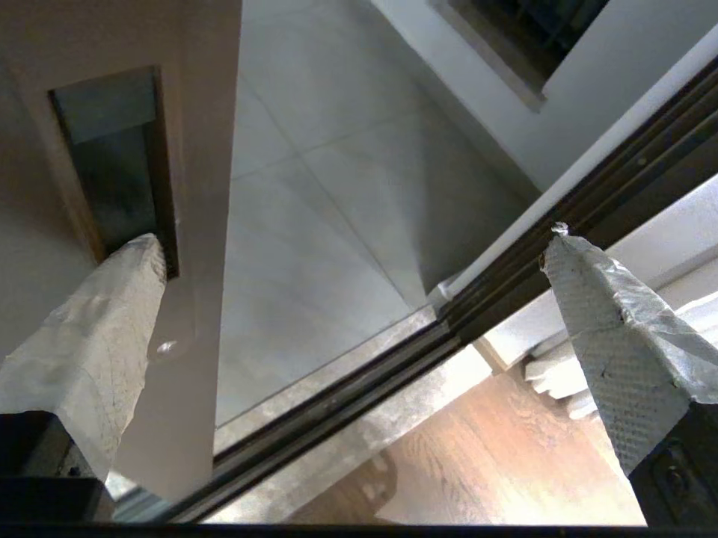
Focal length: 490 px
### I want to know how far the dark floor track seen at (313, 419) is from the camera. Answer in metres.
The dark floor track seen at (313, 419) is at a depth of 1.17 m.

### Estimate the distance between the camera and pixel (402, 207). Answer in metres.
The depth of pixel (402, 207) is 1.53 m.

### What is the depth value of pixel (329, 501)? Answer in metres.
Pixel (329, 501) has a depth from the camera of 1.10 m.

### Given pixel (419, 208) and pixel (416, 505), return the one farther from the camera.
Of the pair pixel (419, 208) and pixel (416, 505), the one farther out is pixel (419, 208).

### Pixel (626, 57) closer than 0.6 m to the lens? True or false?
false

### Check whether the distance from the camera to pixel (442, 384) is below 2.9 m. True or false?
true

### Distance between pixel (416, 505) and the dark floor track seen at (313, 419) please
Answer in metres.
Going straight from pixel (416, 505) to the dark floor track seen at (313, 419) covers 0.31 m.

### the depth at pixel (423, 406)? Answer in metres.
From where the picture was taken, pixel (423, 406) is about 1.25 m away.

